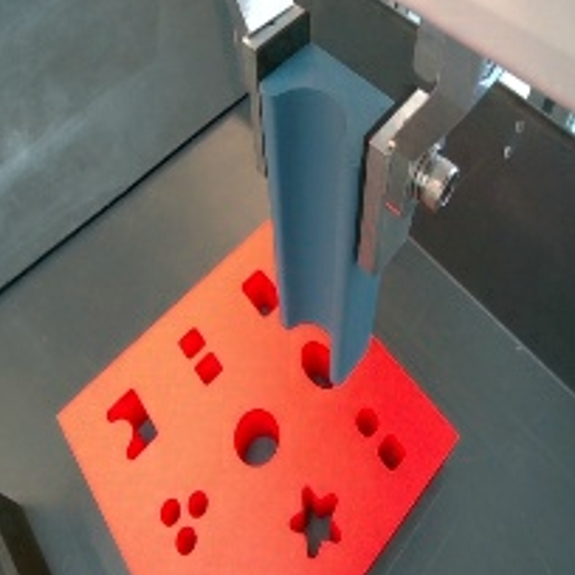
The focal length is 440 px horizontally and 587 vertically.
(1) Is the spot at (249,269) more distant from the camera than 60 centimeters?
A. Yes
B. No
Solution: B.
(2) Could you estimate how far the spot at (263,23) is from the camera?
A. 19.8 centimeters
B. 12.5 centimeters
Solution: B.
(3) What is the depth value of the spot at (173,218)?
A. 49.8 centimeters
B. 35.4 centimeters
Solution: A.
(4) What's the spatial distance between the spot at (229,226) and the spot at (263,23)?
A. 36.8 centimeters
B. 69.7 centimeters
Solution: A.
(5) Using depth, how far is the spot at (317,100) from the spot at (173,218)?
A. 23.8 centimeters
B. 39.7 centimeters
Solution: B.
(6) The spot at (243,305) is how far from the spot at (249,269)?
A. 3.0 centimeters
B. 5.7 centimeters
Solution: A.
